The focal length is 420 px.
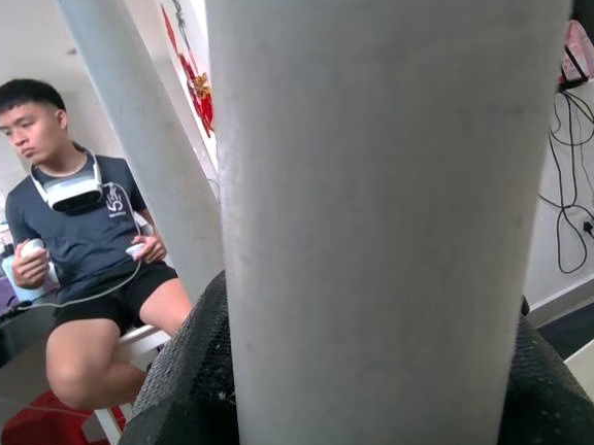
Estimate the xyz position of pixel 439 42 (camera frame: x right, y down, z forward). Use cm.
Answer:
(1.7, -2.1, 4.9)

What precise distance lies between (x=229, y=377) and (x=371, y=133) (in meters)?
0.040

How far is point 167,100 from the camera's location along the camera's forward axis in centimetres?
24.6

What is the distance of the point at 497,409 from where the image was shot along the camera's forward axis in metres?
0.060

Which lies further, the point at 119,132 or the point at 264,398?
the point at 119,132

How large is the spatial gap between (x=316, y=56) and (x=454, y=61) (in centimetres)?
1.7

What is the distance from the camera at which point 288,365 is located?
56 millimetres

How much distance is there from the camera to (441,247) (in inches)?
2.26

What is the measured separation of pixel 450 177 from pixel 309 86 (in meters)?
0.022

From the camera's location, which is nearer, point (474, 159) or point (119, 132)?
point (474, 159)

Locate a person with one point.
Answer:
(79,241)

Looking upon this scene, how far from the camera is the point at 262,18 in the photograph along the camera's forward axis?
0.052 meters

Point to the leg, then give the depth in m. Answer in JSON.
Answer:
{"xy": [388, 232], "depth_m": 0.056}

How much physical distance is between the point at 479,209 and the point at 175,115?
0.728 ft

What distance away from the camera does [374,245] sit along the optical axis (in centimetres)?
5.7

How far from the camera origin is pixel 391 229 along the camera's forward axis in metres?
0.056

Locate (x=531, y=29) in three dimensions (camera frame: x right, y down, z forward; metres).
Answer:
(0.029, -0.024, 0.051)

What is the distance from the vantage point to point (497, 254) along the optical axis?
6.0 centimetres
